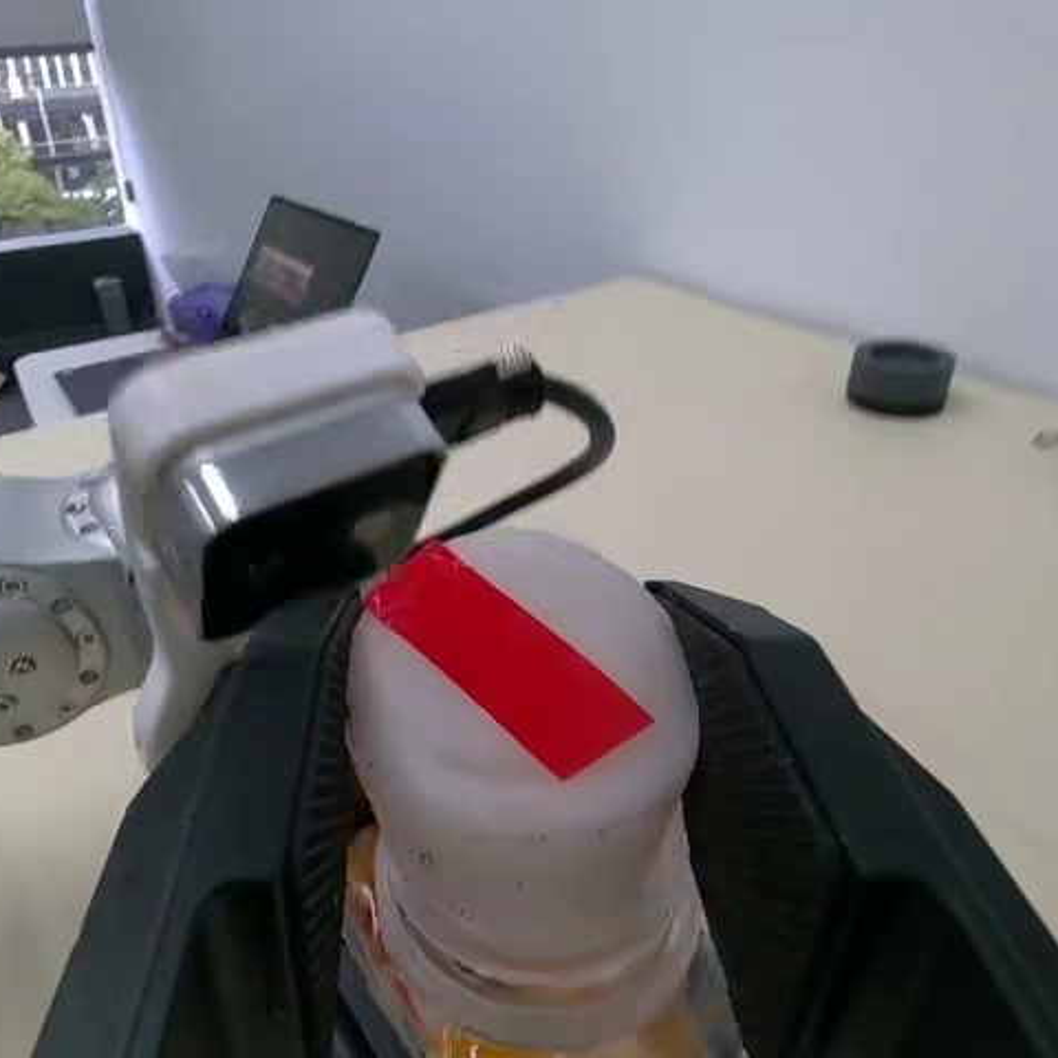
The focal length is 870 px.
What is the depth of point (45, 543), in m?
0.212
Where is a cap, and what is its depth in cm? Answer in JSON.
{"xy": [514, 706], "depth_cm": 8.0}
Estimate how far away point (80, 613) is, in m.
0.213
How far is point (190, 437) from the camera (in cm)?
12.5
